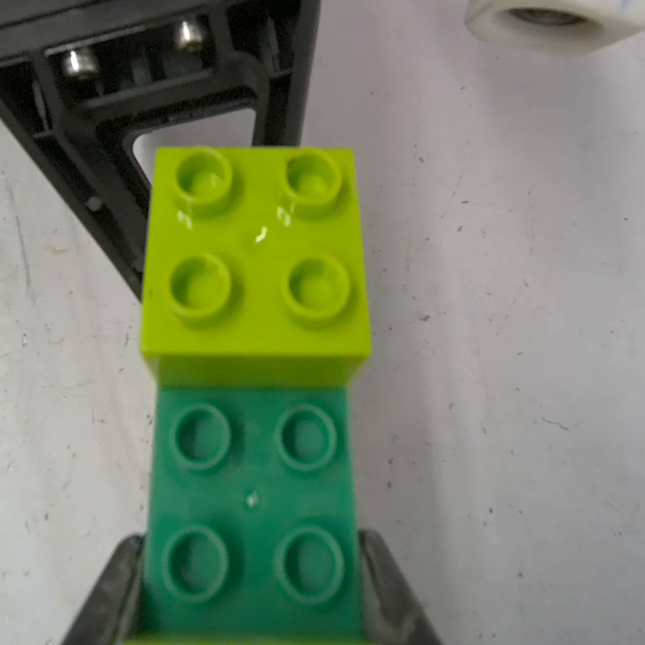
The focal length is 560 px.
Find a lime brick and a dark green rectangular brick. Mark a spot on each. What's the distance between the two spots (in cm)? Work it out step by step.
Lime brick: at (255, 300), depth: about 8.0 cm
Dark green rectangular brick: at (249, 497), depth: about 8.1 cm
Offset across the image: about 2.7 cm
Depth offset = 8.1 - 8.0 = 0.1 cm
Total distance = sqrt(offset across the image^2 + depth offset^2) = sqrt(2.7^2 + 0.1^2) = 2.7 cm
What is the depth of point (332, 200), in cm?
8.4
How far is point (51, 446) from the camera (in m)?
0.157
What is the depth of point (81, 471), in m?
0.155
